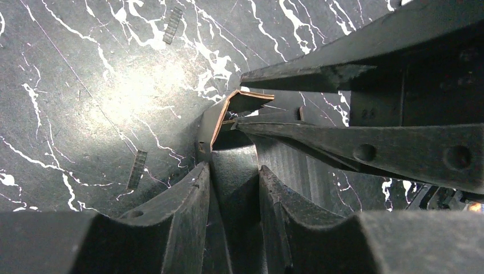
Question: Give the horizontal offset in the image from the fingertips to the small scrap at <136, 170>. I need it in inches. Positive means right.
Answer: -2.8

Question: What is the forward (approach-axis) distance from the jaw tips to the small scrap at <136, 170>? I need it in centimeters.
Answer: 1.6

